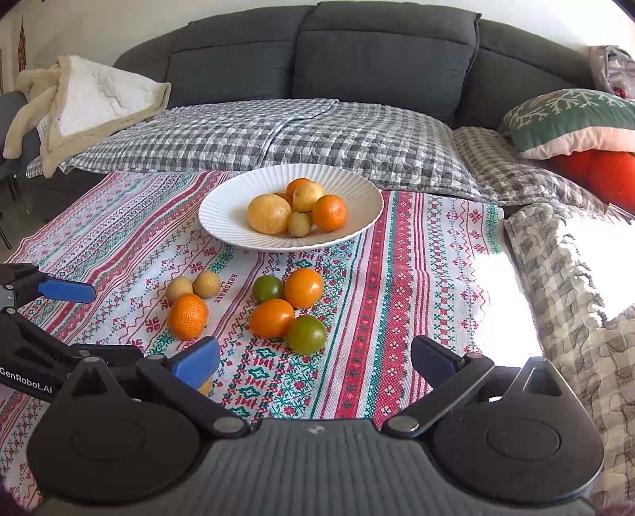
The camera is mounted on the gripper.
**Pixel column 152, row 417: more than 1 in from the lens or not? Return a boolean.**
true

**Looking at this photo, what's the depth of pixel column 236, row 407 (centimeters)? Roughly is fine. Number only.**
18

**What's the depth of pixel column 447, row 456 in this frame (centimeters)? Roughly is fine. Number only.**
4

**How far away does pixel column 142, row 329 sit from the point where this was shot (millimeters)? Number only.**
233

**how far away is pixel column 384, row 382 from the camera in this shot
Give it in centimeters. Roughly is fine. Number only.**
19

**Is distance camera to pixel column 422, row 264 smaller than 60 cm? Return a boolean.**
true

